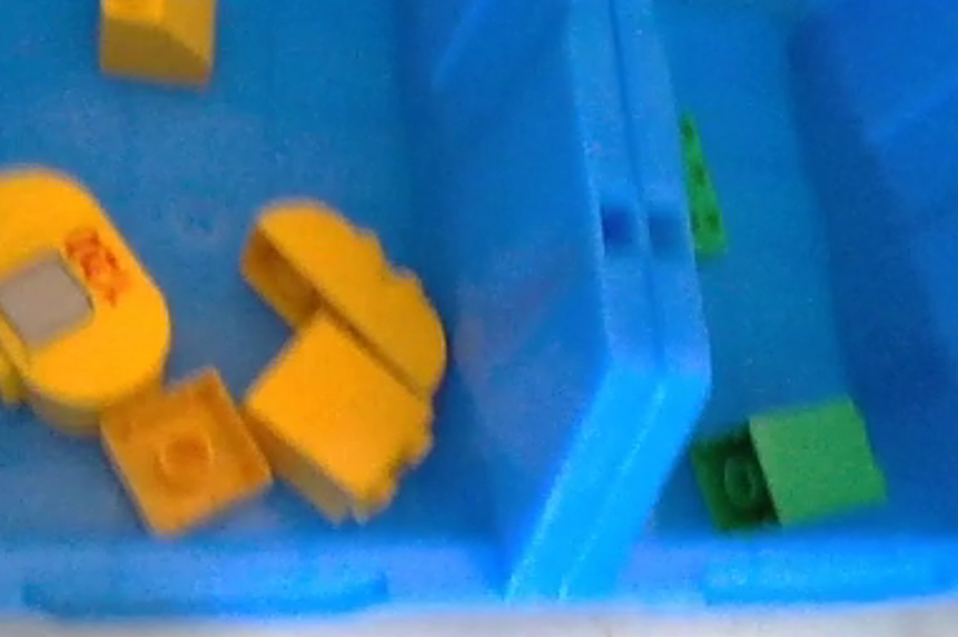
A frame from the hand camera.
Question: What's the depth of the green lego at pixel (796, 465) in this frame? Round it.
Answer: 0.28 m from the camera.

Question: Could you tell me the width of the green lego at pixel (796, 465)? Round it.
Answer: About 0.03 m, judging by the image.

